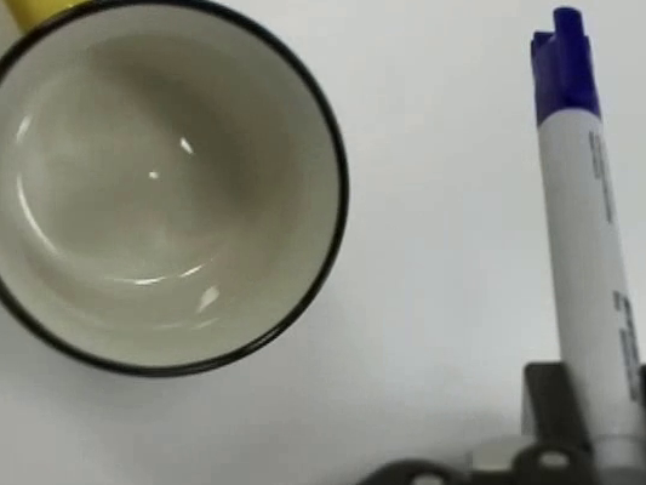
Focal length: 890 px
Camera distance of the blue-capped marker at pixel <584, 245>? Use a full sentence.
From where the picture was taken, the blue-capped marker at pixel <584, 245> is about 172 mm away.
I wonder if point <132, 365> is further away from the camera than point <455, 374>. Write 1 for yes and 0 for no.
0
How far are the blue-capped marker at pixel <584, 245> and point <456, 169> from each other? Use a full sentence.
The actual distance between the blue-capped marker at pixel <584, 245> and point <456, 169> is close to 190 mm.
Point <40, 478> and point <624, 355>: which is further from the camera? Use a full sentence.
When point <40, 478> and point <624, 355> are compared by camera distance, the farther is point <40, 478>.
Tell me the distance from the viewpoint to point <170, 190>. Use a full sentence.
The camera sees point <170, 190> at a depth of 317 mm.
